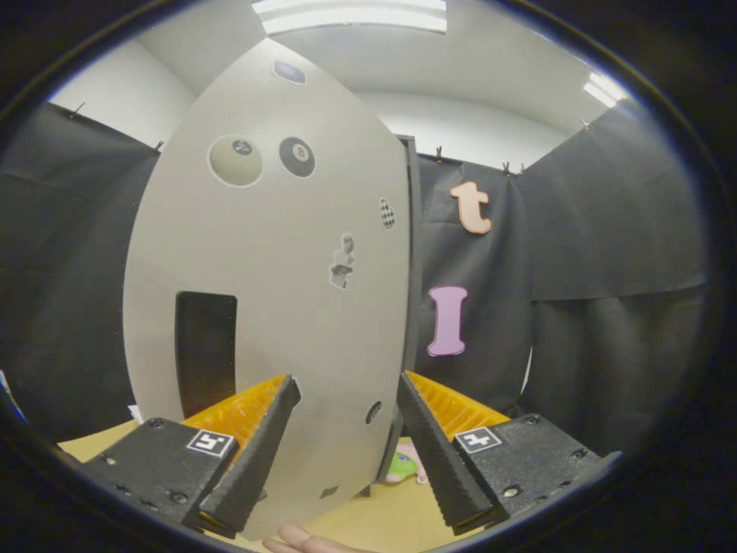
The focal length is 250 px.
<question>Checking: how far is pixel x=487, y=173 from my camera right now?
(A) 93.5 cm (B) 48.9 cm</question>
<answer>A</answer>
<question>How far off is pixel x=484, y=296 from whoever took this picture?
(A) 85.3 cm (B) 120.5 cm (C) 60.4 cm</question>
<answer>A</answer>
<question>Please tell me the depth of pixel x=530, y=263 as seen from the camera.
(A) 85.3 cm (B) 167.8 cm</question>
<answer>A</answer>
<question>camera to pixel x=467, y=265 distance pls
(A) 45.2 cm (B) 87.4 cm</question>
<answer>B</answer>
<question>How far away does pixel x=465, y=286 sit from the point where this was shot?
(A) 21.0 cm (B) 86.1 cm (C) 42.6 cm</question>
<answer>B</answer>
